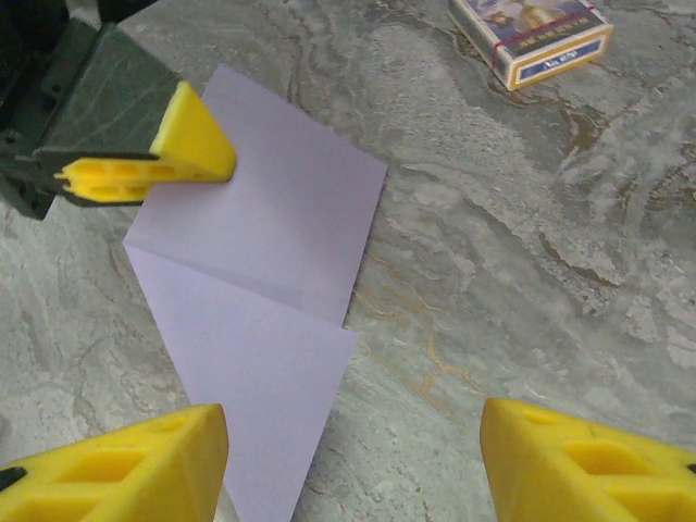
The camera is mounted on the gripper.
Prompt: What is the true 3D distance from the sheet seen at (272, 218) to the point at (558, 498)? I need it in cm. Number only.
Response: 15.4

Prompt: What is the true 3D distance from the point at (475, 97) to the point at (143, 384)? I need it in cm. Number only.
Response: 24.0

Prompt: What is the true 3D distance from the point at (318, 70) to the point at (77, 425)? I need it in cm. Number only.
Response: 25.2

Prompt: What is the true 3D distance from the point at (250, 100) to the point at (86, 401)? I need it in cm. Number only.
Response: 16.9

